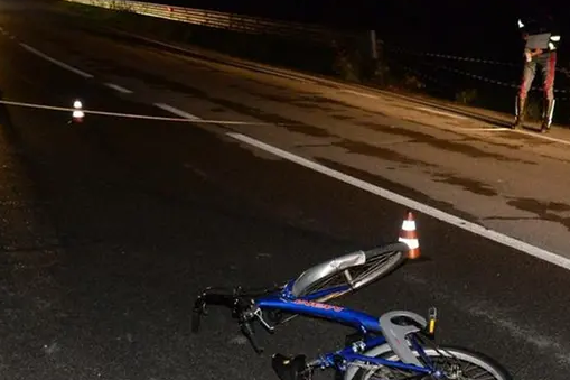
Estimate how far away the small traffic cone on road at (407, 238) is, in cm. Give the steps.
Edge pixels: (407, 212), (415, 259)
Physical span: about 31.3 cm
Span in the image = sqrt((415 - 407)^2 + (259 - 212)^2) = 48 px
Focal length: about 850 px
Distance from the camera = focal length * physical span / span in the image = 850 * 31.3 / 48 = 554.3 cm
